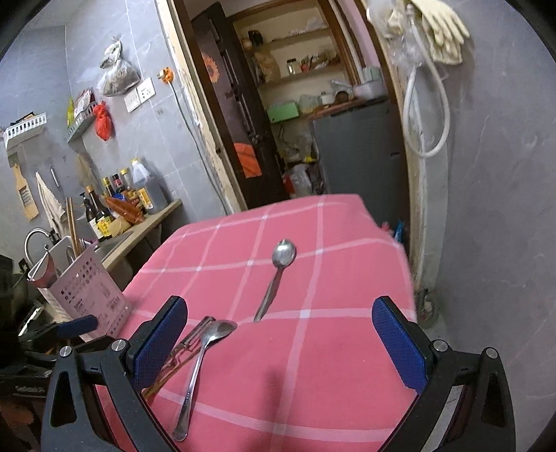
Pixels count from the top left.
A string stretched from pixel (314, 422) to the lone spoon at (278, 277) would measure 17.8 centimeters.
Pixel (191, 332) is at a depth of 22.7 centimeters.
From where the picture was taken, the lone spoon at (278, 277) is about 26.6 centimeters away.
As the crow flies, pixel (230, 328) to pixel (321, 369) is 10.9 centimeters.
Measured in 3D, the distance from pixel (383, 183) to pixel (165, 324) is 118.2 centimeters.
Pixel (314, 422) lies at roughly 10.4 centimeters from the camera.
